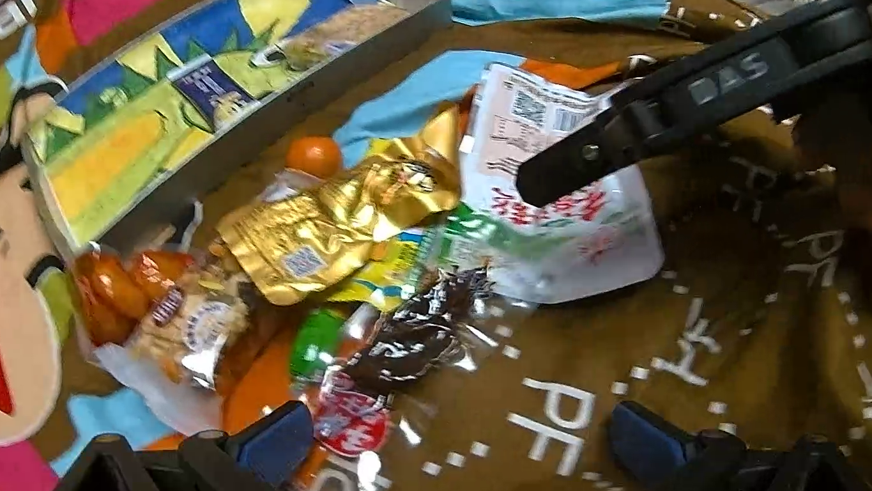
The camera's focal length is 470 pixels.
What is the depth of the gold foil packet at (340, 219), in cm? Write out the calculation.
True size: about 9.4 cm
Opposite edges: (243, 268), (458, 162)
Size in pixels = sqrt((458 - 243)^2 + (268 - 162)^2) = 240 px
Distance from the camera = focal length * true size / size in pixels = 470 * 9.4 / 240 = 18.4 cm
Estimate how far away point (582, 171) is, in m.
0.14
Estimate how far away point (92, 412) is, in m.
0.16
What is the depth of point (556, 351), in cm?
16.8
